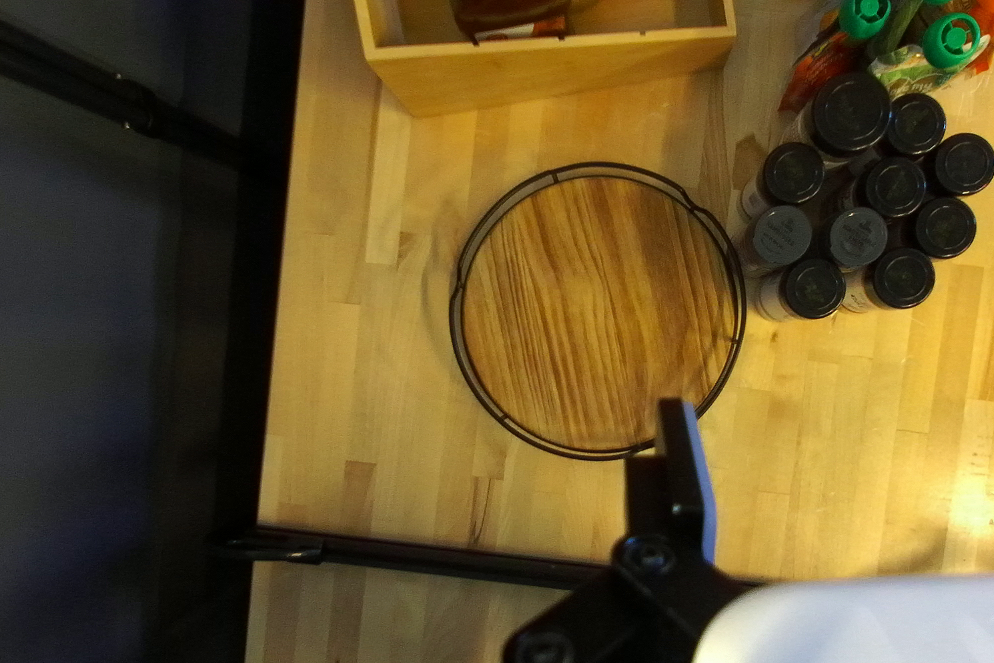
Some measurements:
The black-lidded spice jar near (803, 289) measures 1.6 in across.
